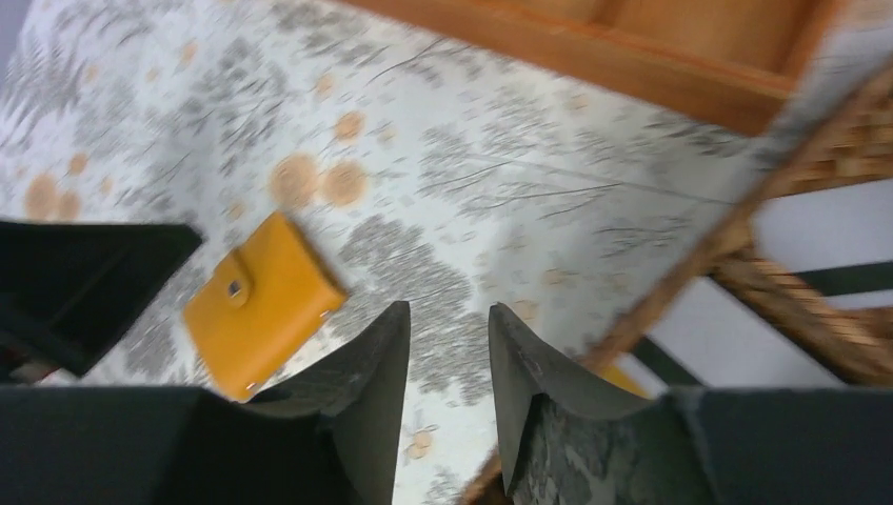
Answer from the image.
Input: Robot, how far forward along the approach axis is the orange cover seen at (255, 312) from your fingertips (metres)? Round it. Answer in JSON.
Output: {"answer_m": 0.07}
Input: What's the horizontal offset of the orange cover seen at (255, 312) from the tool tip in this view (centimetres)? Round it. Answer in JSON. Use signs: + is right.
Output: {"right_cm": -12}
